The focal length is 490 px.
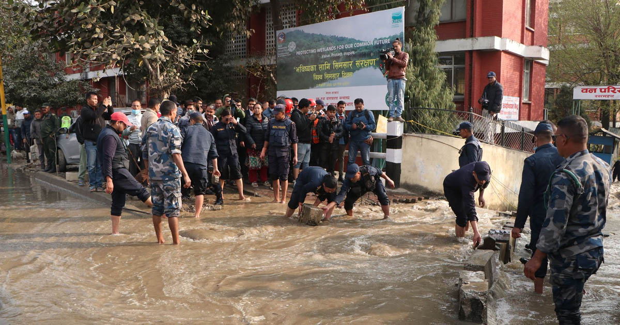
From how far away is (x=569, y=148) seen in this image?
11.8ft

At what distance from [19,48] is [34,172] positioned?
10781mm

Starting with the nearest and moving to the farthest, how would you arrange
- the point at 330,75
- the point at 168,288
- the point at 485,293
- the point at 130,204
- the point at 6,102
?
the point at 485,293
the point at 168,288
the point at 130,204
the point at 330,75
the point at 6,102

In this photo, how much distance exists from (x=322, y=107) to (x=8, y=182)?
8246 mm

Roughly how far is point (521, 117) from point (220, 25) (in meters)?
12.1

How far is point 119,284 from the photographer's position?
5.07 m

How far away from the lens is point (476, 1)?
53.9ft

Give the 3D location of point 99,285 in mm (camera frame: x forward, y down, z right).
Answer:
(5027, 1268, -2166)

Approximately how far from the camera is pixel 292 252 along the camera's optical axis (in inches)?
253

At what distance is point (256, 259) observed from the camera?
6020mm

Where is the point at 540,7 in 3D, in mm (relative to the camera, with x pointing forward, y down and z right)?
(19688, -6234, 9272)

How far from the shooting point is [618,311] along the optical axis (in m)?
4.84

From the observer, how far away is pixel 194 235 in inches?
276

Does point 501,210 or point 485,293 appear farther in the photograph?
point 501,210

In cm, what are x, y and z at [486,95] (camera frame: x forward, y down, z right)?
(1222, -169, 442)

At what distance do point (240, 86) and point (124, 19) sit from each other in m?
9.30

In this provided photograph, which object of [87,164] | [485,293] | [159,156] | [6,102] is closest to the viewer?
[485,293]

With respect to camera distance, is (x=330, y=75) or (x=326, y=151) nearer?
(x=326, y=151)

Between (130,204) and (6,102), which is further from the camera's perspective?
(6,102)

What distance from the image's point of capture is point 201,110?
1116cm

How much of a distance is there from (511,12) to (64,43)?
14.2m

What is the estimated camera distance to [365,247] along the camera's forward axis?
666 cm

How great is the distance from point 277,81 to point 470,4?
23.8 ft
